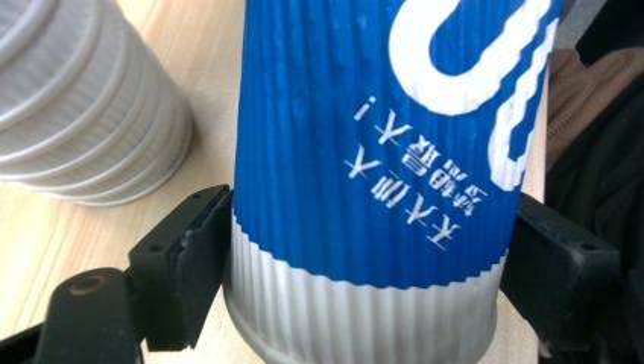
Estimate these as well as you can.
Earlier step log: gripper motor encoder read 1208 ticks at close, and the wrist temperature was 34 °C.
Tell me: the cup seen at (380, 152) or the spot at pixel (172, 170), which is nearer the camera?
cup seen at (380, 152)

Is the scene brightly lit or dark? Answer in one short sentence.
The scene is brightly lit.

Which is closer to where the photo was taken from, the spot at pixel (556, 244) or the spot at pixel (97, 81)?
spot at pixel (556, 244)

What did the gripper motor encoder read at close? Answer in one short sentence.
The gripper motor encoder read 1208 ticks at close.

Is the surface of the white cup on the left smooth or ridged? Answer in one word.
Ridged

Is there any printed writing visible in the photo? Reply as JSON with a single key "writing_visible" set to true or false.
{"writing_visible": true}

